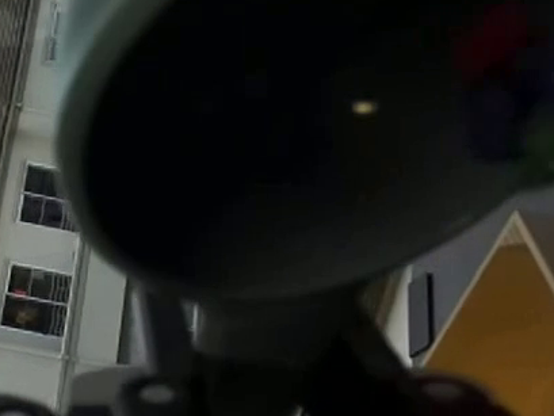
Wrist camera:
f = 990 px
[INFO] direct distance the pot @ (336, 81)–pixel (241, 282): 28 millimetres
[INFO] the pot @ (336, 81) depth from viewpoint: 129 millimetres
[INFO] foreground pick, pixel (447, 264) vs pixel (197, 267): pixel (197, 267)
[INFO] pixel (241, 282) camera distance: 130 millimetres
[INFO] true distance pixel (478, 130) to pixel (197, 267): 37 millimetres
[INFO] distant one of pixel (305, 354), pixel (478, 130): pixel (305, 354)
